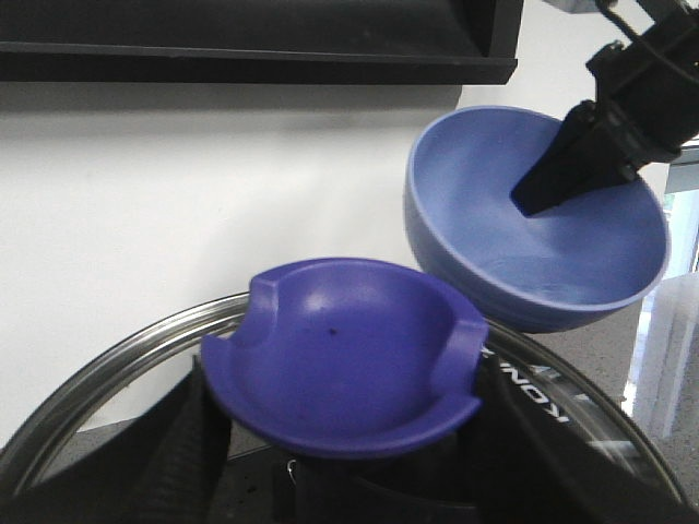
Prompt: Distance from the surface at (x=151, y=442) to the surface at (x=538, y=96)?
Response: 612 millimetres.

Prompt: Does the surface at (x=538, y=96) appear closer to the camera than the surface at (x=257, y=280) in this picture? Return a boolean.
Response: False

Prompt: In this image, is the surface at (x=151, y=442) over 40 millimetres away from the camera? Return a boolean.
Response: True

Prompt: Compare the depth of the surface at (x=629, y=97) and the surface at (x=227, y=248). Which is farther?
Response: The surface at (x=227, y=248).

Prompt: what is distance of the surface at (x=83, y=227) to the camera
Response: 432 millimetres.

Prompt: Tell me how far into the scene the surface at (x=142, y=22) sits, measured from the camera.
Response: 356 millimetres.

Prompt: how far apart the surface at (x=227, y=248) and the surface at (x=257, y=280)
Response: 377 millimetres.

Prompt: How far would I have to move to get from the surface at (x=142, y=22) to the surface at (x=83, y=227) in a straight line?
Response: 171 millimetres.

